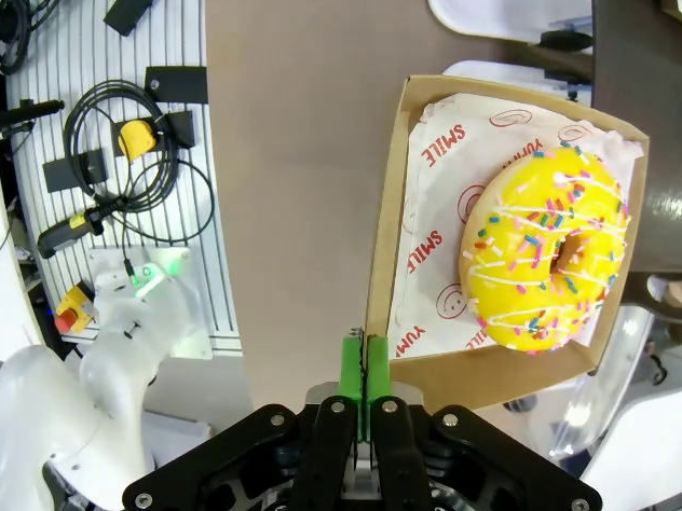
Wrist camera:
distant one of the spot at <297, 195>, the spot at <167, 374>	The spot at <167, 374>
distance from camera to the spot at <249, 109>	0.42 m
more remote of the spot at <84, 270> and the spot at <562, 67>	The spot at <84, 270>
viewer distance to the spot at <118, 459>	0.39 m
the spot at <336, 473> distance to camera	0.08 m
